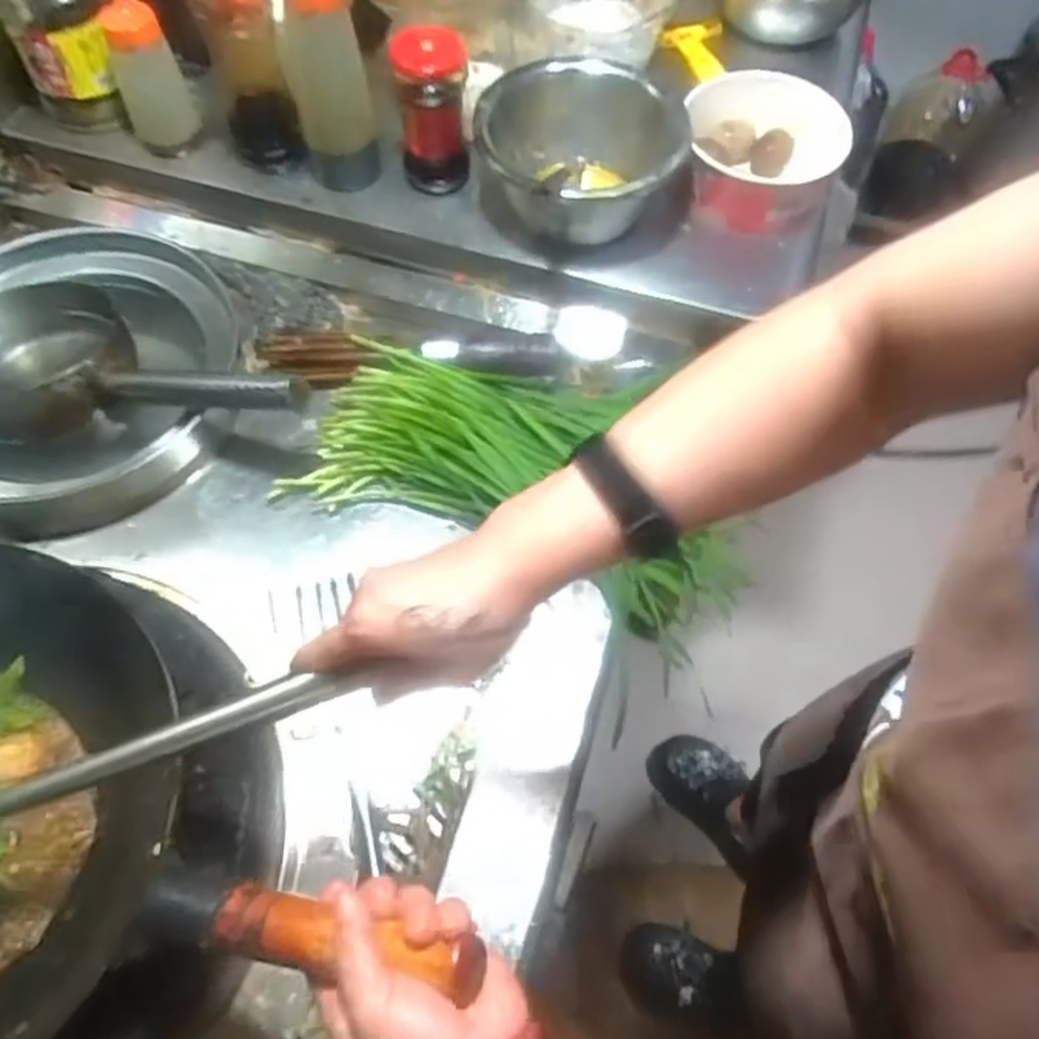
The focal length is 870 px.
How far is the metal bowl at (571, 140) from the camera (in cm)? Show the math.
Opposite edges: (472, 145), (691, 145)
True size ≈ 21.0 cm
Size in pixels = 691 − 472 = 219 px
Distance = focal length × true size / size in pixels = 870 × 21.0 / 219 = 83.4 cm
